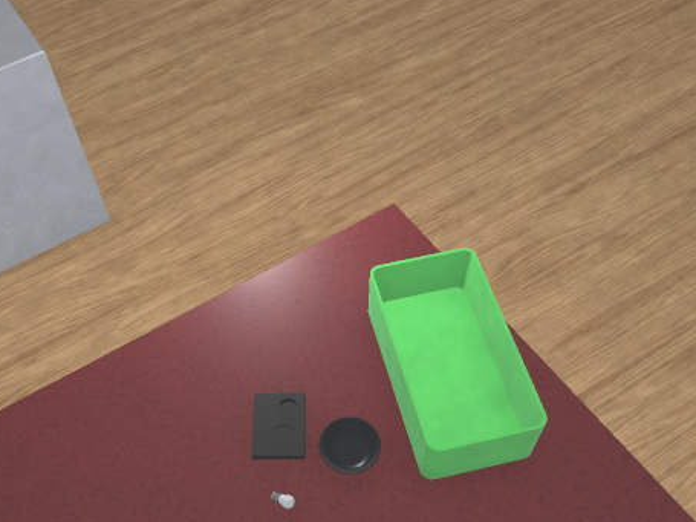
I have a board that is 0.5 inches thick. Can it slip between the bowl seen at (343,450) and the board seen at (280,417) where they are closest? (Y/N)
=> Y
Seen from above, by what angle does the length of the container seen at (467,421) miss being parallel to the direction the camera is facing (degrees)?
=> About 15°
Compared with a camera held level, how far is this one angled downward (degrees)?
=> About 52°
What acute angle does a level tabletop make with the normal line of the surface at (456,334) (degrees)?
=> About 90°
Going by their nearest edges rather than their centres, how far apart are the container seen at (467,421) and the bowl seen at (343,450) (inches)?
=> About 1.8 inches
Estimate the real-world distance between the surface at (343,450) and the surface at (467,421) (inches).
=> About 7.5 inches
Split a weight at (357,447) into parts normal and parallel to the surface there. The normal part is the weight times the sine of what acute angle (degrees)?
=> About 89°
